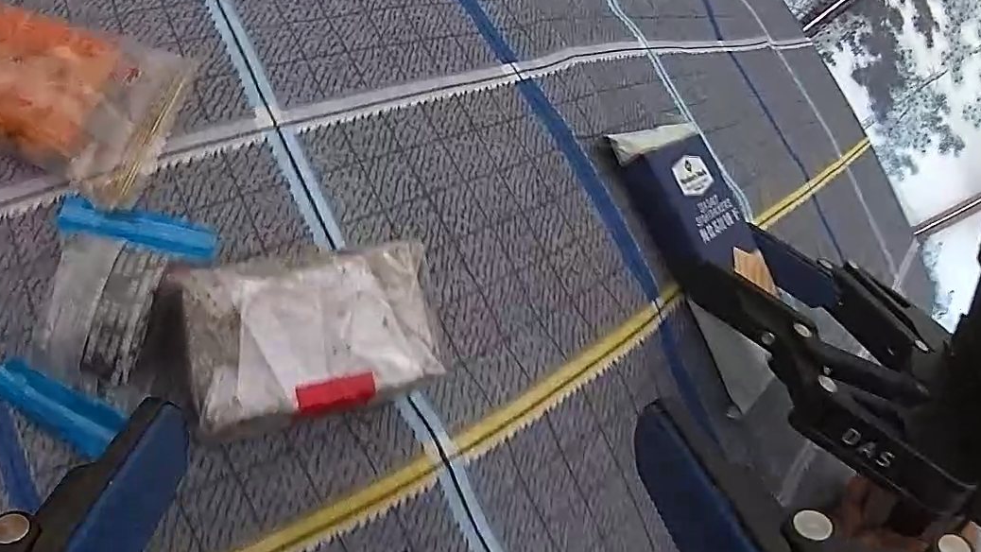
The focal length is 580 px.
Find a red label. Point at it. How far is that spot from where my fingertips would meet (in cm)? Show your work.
Where the fingertips would meet: at (412, 395), depth ~ 13.1 cm
Red label: at (346, 390), depth ~ 12.3 cm
Forward = object depth - fingertip depth = 12.3 - 13.1 = -0.8 cm
Right of the fingertips ~ -1.4 cm
Down from the fingertips ~ -0.3 cm
Total distance = sqrt(forward**2 + right**2 + down**2) = sqrt((-0.8)**2 + (-1.4)**2 + (-0.3)**2) = 1.6 cm
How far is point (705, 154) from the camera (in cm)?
23.4
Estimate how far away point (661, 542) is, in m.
0.170
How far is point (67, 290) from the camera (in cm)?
10.7
